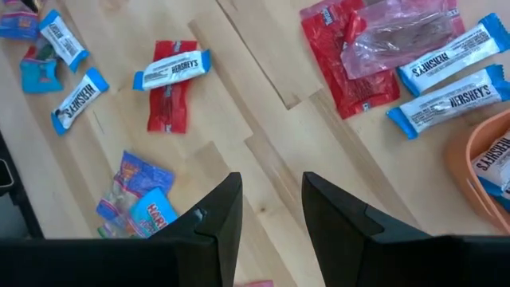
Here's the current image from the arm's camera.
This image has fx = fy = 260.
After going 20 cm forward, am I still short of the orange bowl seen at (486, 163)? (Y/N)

N.

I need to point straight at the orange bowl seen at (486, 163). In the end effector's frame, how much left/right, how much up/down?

Right by 17.8 cm and down by 3.3 cm.

